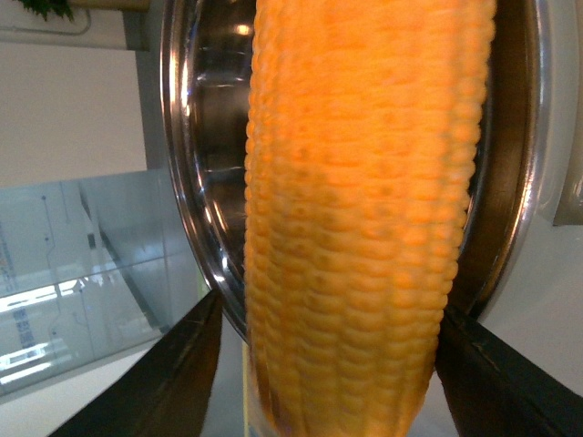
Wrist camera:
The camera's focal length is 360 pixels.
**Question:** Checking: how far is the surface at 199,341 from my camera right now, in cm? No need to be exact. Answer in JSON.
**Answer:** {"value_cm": 8}

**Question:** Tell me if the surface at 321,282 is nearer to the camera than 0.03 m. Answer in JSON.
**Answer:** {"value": false}

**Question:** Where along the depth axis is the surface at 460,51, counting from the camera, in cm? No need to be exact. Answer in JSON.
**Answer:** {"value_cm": 7}

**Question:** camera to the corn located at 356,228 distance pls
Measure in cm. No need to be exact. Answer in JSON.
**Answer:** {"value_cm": 7}

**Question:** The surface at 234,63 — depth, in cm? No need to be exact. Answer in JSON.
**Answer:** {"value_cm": 24}

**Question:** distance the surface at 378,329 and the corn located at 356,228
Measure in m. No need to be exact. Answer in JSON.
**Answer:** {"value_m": 0.02}

